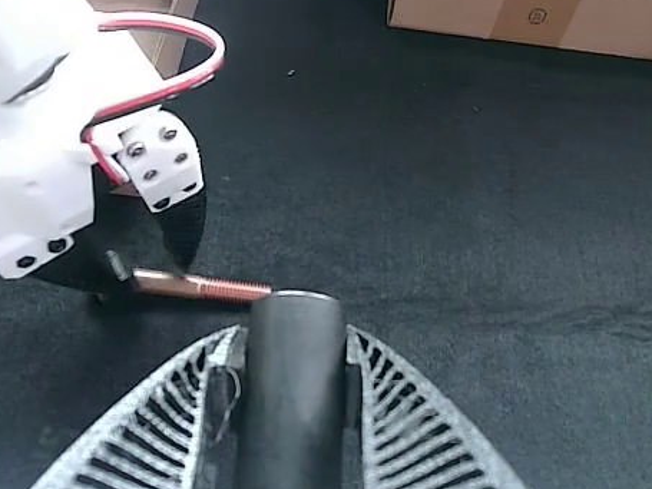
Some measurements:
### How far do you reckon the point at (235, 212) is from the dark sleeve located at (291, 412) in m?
0.189 meters

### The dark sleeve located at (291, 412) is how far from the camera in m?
0.120 meters

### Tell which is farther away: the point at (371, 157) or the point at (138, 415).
The point at (371, 157)

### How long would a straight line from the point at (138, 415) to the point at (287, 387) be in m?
0.029 meters

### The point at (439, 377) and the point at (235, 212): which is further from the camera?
The point at (235, 212)

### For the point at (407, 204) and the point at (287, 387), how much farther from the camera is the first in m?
0.190 meters

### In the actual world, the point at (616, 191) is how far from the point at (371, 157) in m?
0.126 meters

